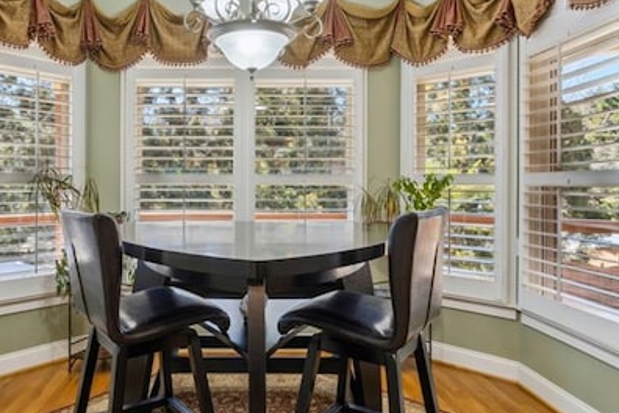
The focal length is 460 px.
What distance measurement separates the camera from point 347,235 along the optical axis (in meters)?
2.02

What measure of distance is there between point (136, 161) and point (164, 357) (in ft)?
6.00

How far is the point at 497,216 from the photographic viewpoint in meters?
3.25

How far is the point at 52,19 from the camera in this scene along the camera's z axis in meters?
2.92

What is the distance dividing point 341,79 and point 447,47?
2.49ft

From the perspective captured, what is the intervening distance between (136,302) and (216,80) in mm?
2170

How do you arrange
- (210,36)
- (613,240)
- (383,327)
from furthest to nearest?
(613,240)
(210,36)
(383,327)

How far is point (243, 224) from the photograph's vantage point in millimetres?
2369

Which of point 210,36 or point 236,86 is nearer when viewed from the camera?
point 210,36

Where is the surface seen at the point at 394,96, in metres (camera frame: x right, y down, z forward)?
(0.63, -0.84, 3.61)

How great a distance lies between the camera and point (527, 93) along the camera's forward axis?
10.0ft

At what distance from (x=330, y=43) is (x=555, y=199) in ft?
5.81

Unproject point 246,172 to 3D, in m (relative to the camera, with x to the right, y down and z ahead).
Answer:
(-0.50, -0.26, 3.50)

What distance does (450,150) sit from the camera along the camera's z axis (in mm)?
3406

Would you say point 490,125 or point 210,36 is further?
point 490,125

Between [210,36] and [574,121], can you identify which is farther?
[574,121]

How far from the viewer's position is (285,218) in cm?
356

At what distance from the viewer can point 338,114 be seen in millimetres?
3577

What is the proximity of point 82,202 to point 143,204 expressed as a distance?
44 centimetres

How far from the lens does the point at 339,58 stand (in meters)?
3.45

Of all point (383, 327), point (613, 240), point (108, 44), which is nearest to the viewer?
point (383, 327)

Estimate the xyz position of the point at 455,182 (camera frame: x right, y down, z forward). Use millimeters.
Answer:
(1001, -176, 3405)

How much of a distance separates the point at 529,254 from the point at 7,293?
3356mm
